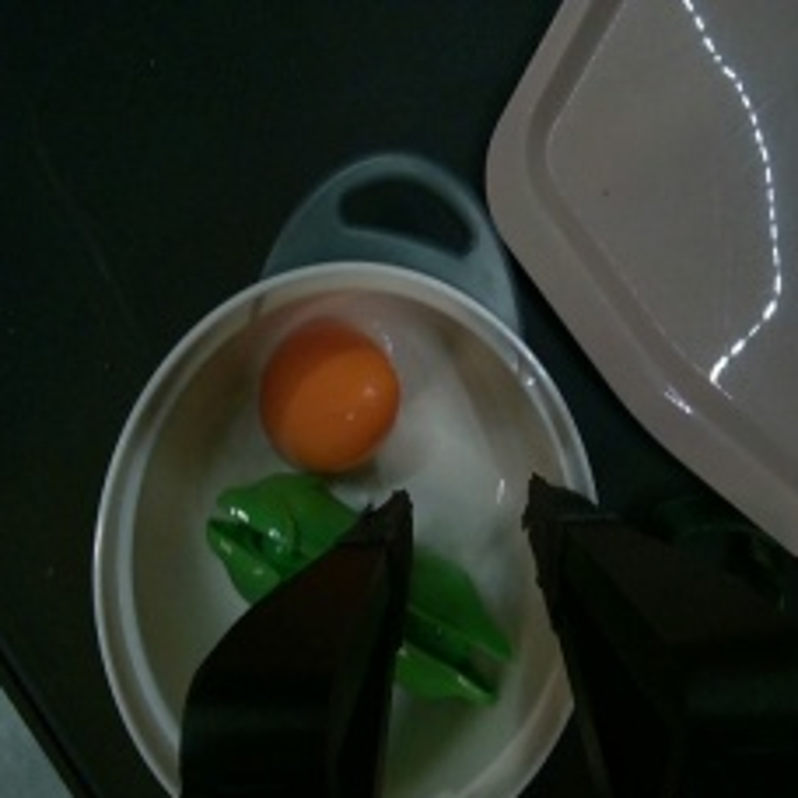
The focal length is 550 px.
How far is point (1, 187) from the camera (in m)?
0.174
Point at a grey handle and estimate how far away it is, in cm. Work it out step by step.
Position in the image: (320, 232)
Endpoints: (300, 206), (501, 251)
Size in pixels = √((501 - 300)² + (251 - 206)²) = 206 px
True size ≈ 6.3 cm
Depth = focal length × true size / size in pixels = 550 × 6.3 / 206 = 16.8 cm
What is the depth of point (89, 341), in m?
0.180
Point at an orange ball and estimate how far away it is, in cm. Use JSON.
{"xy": [330, 397], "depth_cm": 14.9}
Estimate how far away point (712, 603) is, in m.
0.083
